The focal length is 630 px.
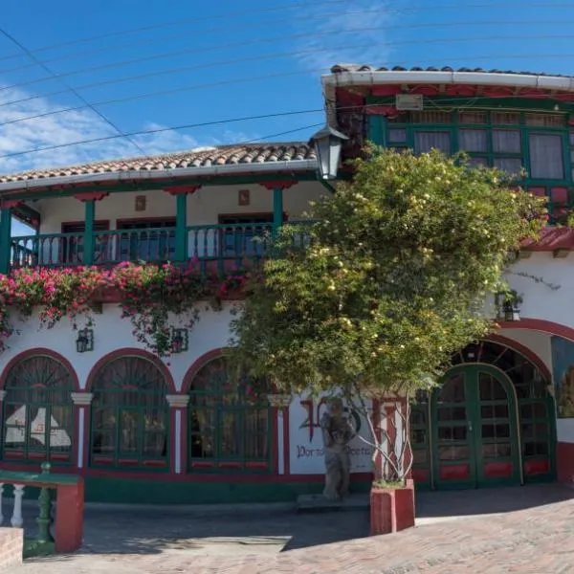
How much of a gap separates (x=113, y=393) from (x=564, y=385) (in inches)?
309

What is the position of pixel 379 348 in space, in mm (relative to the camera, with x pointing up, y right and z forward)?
(-649, 971, 6617)

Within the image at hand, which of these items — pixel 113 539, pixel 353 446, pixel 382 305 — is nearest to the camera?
pixel 382 305

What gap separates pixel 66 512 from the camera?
7.62 metres

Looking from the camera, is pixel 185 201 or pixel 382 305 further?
pixel 185 201

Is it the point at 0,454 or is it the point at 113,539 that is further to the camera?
the point at 0,454

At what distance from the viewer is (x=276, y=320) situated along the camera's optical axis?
732cm

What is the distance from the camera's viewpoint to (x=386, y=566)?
6332 millimetres

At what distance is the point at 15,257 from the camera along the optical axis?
12.1 meters

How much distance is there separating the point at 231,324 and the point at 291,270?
1.92m

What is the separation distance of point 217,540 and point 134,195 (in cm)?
795

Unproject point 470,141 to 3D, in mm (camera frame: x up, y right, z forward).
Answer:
(2316, 2908, 9992)

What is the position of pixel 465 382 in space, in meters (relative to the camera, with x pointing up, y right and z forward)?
(-1.68, 3.15, 11.12)

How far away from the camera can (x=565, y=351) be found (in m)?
10.4

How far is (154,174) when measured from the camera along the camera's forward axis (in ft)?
37.0

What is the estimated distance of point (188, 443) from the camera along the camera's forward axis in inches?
428

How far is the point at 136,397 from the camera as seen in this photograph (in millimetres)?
11281

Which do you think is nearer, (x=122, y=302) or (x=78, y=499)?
(x=78, y=499)

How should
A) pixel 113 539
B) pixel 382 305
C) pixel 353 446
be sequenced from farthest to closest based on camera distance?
pixel 353 446 → pixel 113 539 → pixel 382 305

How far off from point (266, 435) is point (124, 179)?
5244 mm

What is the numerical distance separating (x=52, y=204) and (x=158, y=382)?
5.47m

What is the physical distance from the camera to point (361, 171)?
8125mm

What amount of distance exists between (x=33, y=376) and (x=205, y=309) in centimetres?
365
